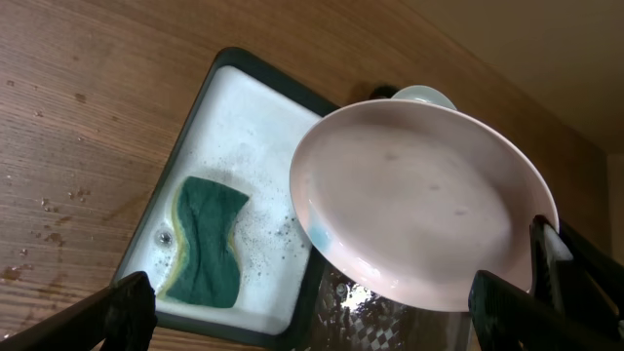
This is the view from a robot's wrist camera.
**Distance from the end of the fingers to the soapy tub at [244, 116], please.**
0.285 m in a straight line.

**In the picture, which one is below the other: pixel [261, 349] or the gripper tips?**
In the picture, pixel [261, 349] is below the gripper tips.

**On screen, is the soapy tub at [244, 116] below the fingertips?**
No.

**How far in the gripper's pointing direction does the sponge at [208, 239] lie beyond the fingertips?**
0.168 m more.

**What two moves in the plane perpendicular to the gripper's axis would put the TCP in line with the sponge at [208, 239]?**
Go 0.098 m to the left and 0.110 m down.

